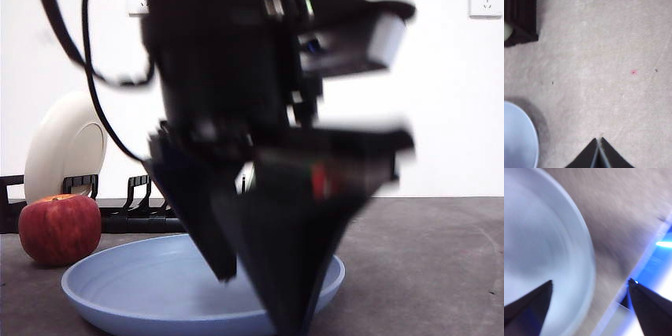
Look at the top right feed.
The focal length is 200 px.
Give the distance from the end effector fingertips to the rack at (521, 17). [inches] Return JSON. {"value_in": 13.8}
